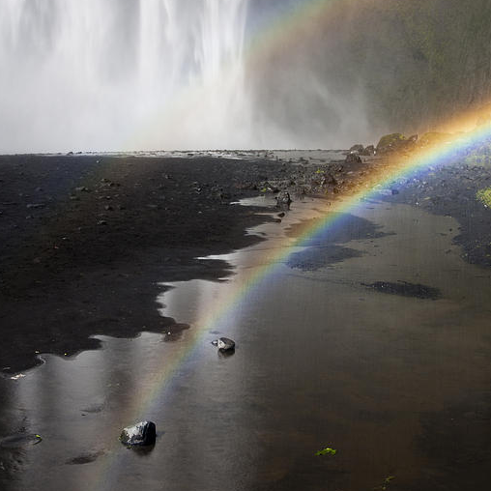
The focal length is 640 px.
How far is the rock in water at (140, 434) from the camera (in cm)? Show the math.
Edges: (120, 434), (156, 434)
Actual span ~ 29.1 cm
Span in the image = 156 - 120 = 36 px
Distance = focal length * actual span / span in the image = 640 * 29.1 / 36 = 517.3 cm
